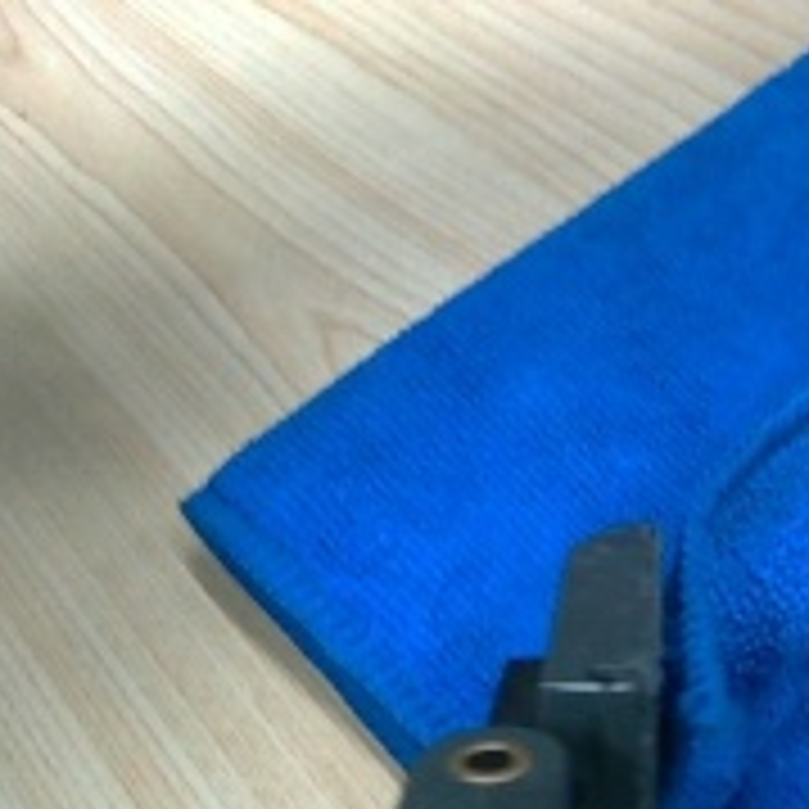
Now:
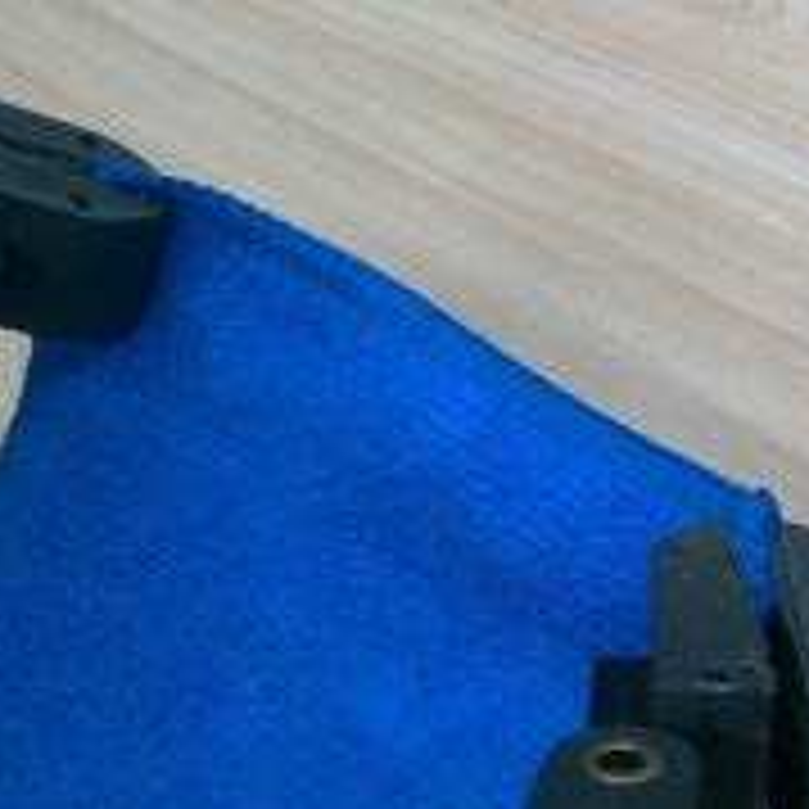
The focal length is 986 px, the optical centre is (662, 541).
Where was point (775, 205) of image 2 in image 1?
out of view
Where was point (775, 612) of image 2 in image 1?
on the gripper
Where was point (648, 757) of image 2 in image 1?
on the gripper
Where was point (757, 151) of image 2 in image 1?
out of view
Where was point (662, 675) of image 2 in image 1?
on the gripper
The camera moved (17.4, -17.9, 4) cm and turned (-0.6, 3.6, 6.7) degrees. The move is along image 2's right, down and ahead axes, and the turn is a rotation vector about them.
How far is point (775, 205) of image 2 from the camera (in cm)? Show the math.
In image 1: out of view, so can't triangulate
Depth by eye ≈ 26.4 cm
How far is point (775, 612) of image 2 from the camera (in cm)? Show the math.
In image 1: it moves with the camera, so can't triangulate
Depth by eye ≈ 9.1 cm
